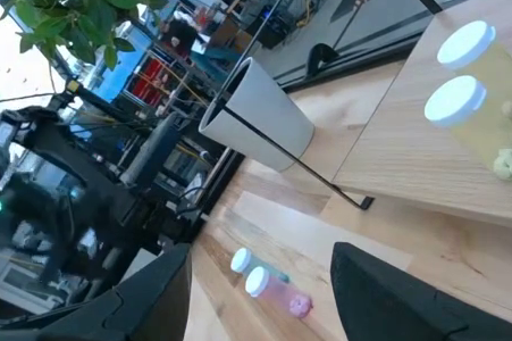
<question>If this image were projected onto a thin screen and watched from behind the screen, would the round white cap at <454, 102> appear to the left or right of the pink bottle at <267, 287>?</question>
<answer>Left.</answer>
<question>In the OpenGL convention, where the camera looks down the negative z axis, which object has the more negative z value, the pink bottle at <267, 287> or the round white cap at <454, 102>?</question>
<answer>The pink bottle.</answer>
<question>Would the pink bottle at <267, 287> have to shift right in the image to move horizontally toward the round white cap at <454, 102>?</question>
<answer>Yes.</answer>
